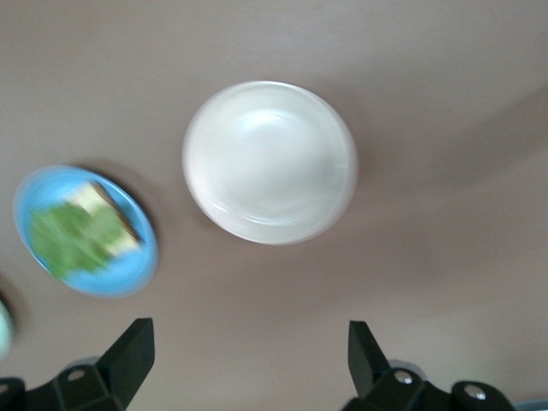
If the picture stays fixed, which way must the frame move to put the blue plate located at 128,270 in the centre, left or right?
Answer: left
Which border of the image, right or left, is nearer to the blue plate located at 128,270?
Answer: left
